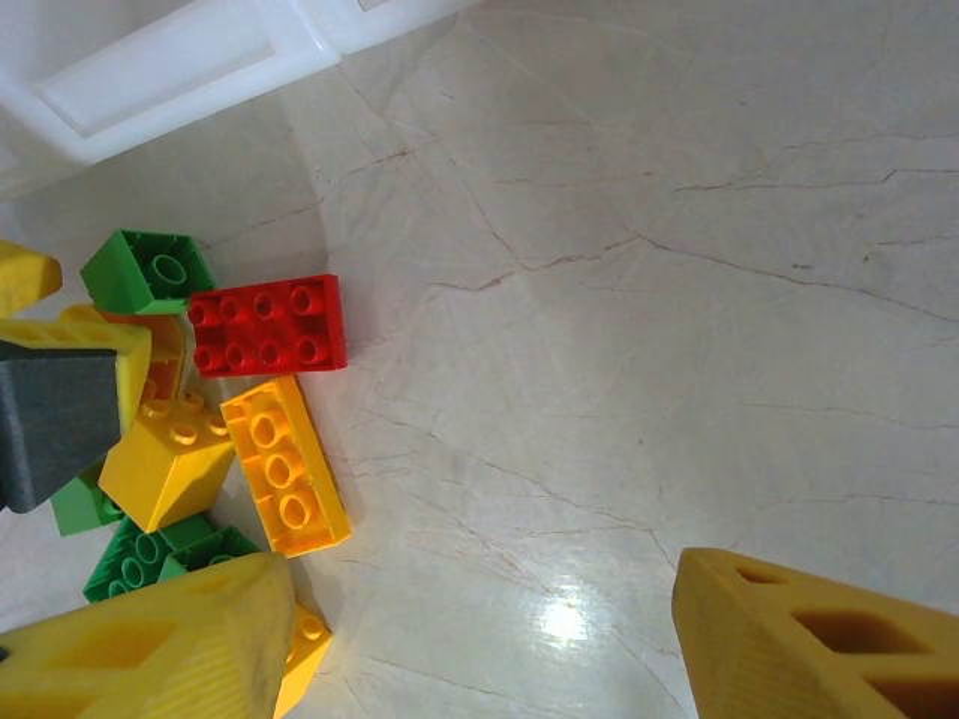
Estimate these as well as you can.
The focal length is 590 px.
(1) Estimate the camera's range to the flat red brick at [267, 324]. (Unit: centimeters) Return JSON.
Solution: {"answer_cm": 20.3}
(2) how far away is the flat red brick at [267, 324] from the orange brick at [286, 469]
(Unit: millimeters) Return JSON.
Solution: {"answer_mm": 58}
